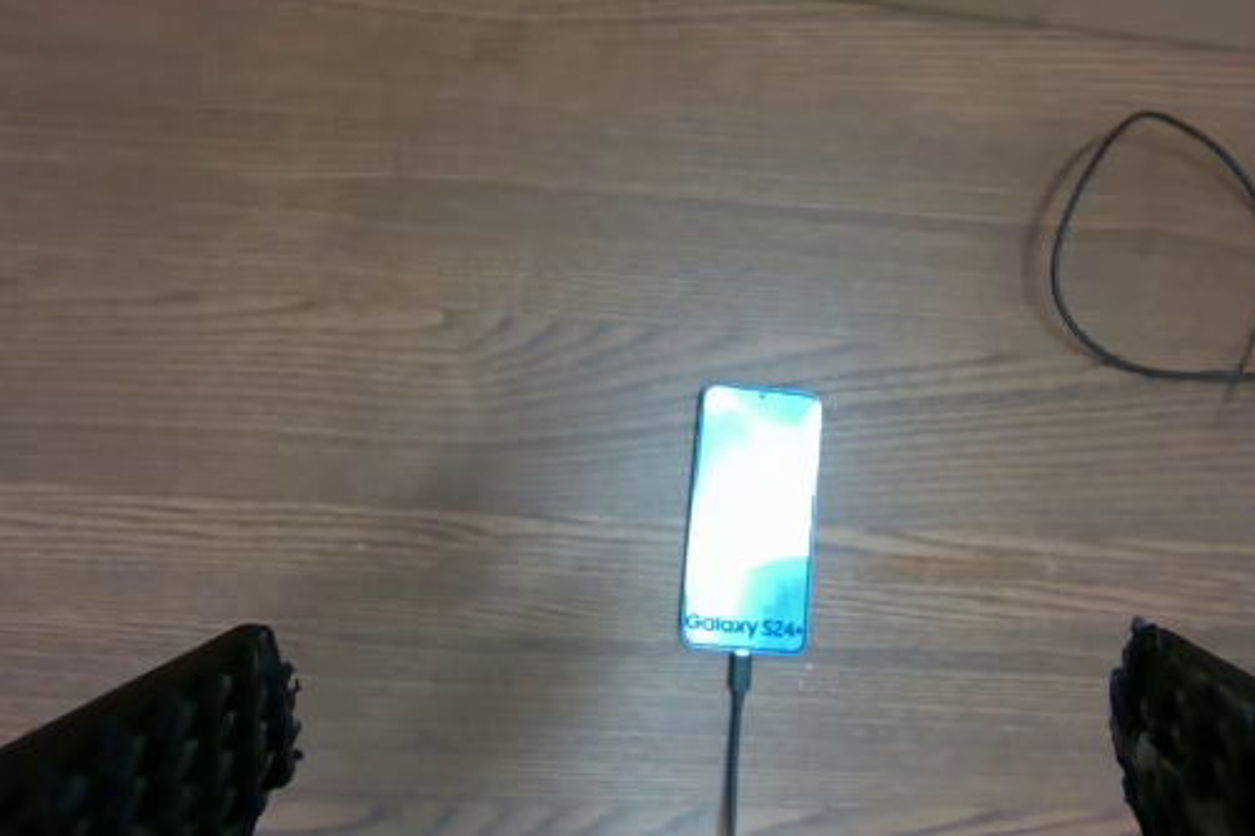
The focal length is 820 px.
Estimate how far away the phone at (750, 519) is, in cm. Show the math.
Real size ≈ 15.6 cm
Edges: (742, 649), (759, 389)
Apparent size = √((759 − 742)² + (649 − 389)²) = 261 px
Distance = focal length × real size ÷ apparent size = 820 × 15.6 ÷ 261 = 49.0 cm
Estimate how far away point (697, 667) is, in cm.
47.9
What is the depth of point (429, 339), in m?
0.50
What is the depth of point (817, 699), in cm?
48.4
